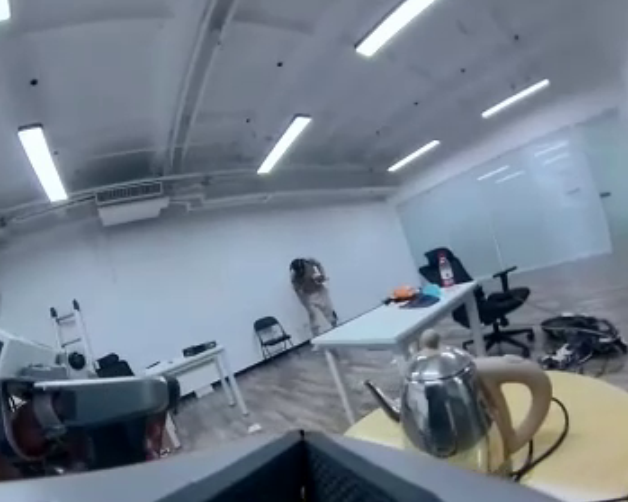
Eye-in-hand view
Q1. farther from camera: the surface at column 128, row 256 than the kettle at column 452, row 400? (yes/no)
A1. Yes.

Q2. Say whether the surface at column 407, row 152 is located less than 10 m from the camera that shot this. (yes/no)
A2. Yes.

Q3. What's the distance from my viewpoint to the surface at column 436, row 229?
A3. 6.19 m.

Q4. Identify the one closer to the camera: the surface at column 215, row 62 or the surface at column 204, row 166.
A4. The surface at column 215, row 62.

